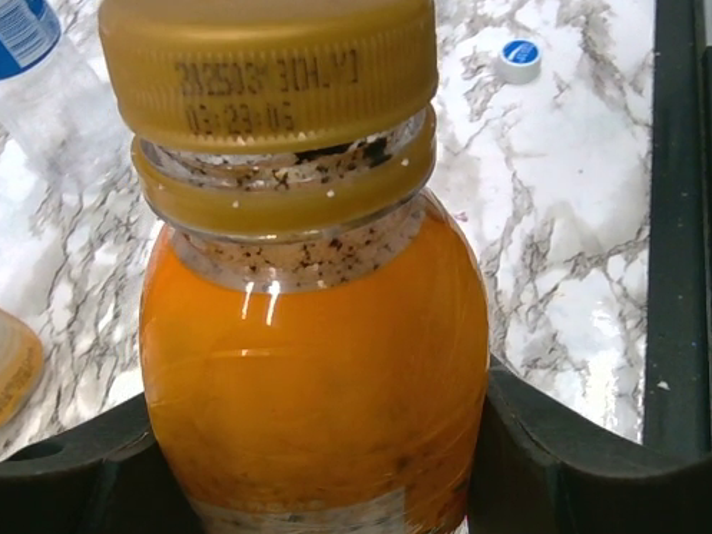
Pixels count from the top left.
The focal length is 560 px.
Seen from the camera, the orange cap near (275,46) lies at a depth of 5 cm.
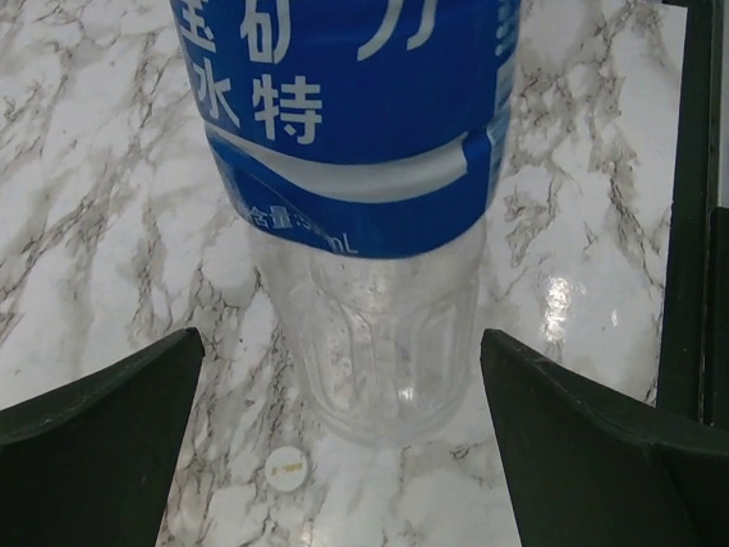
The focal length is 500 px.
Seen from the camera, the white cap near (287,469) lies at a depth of 33 cm.
